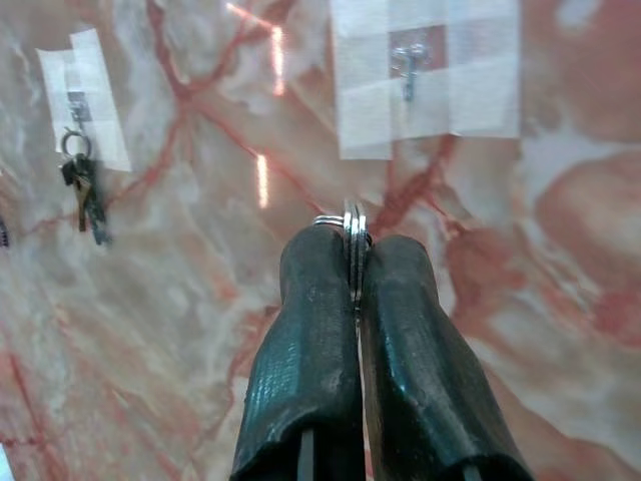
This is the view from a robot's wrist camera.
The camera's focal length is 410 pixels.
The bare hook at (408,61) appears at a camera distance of 22.6 centimeters.
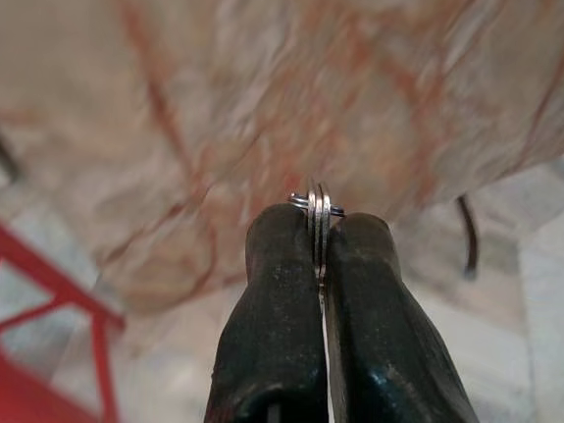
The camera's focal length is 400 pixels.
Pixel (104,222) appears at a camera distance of 47.0 centimeters.
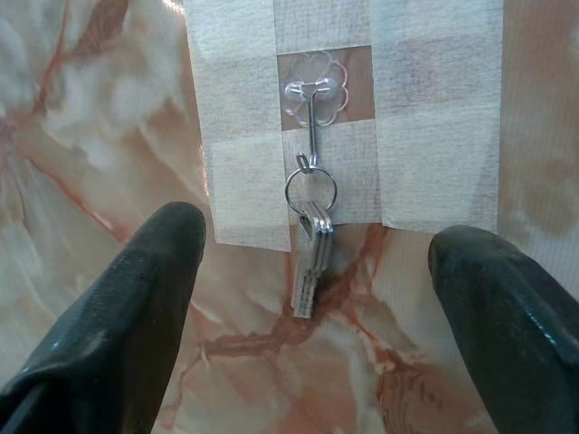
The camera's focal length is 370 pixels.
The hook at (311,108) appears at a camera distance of 12.3 centimeters.
